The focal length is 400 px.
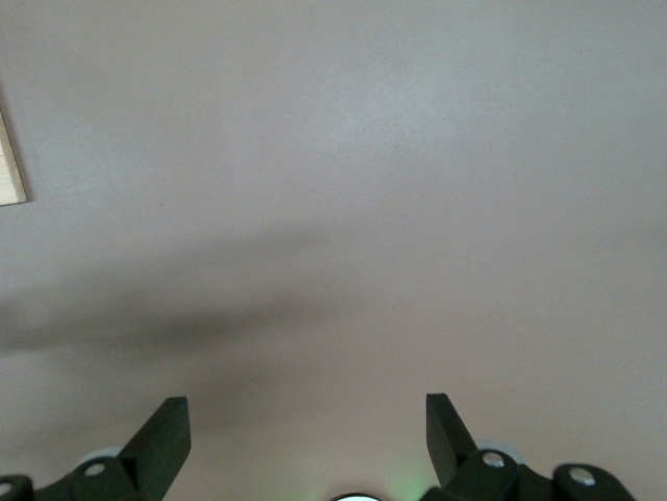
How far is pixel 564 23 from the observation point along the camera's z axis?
0.53 m

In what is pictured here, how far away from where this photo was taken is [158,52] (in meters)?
0.53

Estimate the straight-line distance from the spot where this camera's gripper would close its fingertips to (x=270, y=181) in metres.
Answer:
0.44

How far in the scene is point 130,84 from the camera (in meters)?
0.54

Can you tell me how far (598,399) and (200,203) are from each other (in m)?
0.69

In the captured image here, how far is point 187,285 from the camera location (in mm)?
595

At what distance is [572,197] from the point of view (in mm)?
576

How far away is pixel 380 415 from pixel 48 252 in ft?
1.84

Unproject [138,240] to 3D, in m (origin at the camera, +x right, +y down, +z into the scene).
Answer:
(-0.286, -0.017, 0.580)

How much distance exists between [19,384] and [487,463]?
2.504ft

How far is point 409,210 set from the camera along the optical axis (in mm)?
577

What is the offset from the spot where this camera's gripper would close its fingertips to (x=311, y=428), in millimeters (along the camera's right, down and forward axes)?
(-30, 224, 484)

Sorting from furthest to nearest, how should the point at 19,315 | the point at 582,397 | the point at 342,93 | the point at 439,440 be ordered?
1. the point at 582,397
2. the point at 19,315
3. the point at 342,93
4. the point at 439,440

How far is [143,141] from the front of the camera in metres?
0.55

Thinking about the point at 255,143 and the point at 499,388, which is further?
the point at 499,388

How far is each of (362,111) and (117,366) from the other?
53.2 cm

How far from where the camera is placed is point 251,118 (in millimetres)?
547

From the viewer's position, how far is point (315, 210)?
575 mm

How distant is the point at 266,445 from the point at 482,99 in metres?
0.62

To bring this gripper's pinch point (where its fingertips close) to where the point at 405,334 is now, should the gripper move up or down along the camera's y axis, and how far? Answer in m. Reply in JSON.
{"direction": "down", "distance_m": 0.066}

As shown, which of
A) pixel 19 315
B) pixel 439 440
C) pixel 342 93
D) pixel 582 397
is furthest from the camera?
pixel 582 397

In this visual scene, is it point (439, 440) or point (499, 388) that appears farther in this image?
point (499, 388)

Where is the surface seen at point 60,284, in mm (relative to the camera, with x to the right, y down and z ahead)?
(-408, 48, 592)

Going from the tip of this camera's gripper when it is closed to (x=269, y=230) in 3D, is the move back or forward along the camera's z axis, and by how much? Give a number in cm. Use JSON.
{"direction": "forward", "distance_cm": 41.6}

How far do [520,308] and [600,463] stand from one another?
0.32 metres

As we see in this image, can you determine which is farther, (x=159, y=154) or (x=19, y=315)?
(x=19, y=315)

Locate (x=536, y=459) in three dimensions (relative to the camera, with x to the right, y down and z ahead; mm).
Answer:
(334, 346, 667)
